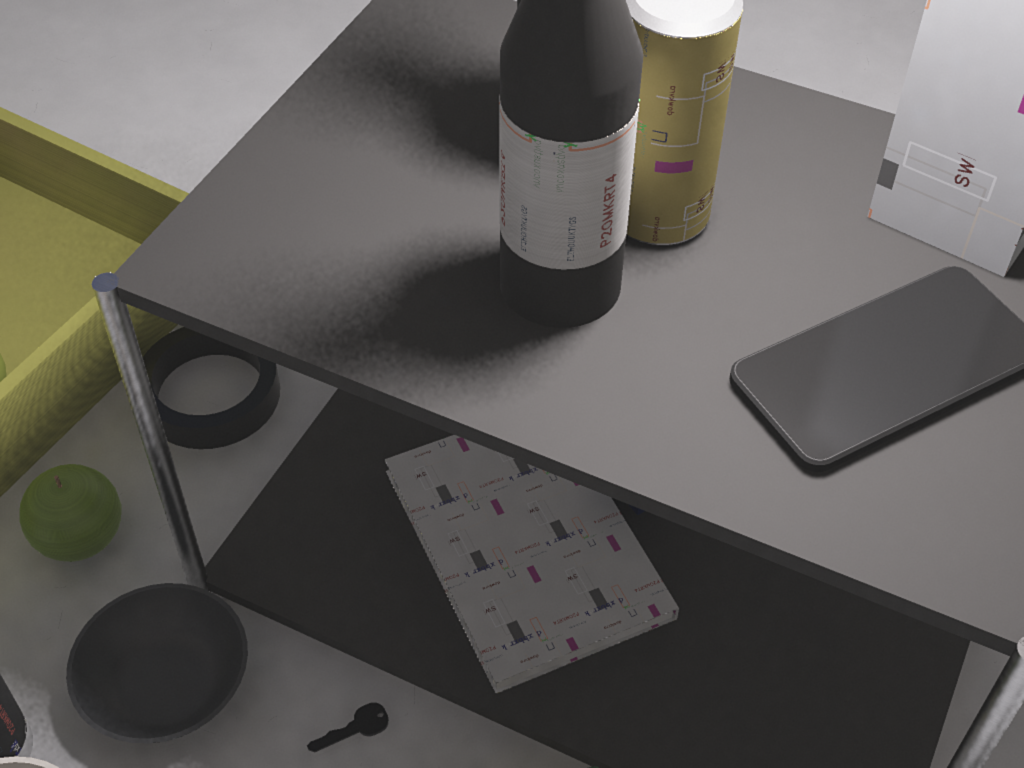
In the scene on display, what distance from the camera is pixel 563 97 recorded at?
56.7 centimetres

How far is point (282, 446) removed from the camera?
0.98 m

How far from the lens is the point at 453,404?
2.108ft

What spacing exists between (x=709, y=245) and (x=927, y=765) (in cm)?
34.5

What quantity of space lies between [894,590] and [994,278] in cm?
19.7

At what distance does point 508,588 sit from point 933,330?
333 mm

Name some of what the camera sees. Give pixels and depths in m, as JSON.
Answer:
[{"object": "key", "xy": [360, 724], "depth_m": 0.843}, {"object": "phone", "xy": [882, 367], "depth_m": 0.648}]

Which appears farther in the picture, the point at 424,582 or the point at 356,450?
the point at 356,450

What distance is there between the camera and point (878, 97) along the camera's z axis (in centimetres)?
123.1

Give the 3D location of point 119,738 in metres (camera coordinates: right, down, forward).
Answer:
(-0.226, 0.204, 0.808)

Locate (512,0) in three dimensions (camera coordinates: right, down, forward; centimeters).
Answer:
(0.0, -23.0, 84.3)

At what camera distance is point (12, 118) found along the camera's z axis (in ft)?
3.57

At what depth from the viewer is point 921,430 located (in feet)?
2.08

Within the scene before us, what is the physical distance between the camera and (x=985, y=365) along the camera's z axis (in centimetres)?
64.9

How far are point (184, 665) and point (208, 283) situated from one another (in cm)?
28.9

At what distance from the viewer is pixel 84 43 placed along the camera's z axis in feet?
4.17

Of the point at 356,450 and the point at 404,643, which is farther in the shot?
the point at 356,450

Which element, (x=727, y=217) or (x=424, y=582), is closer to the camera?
(x=727, y=217)
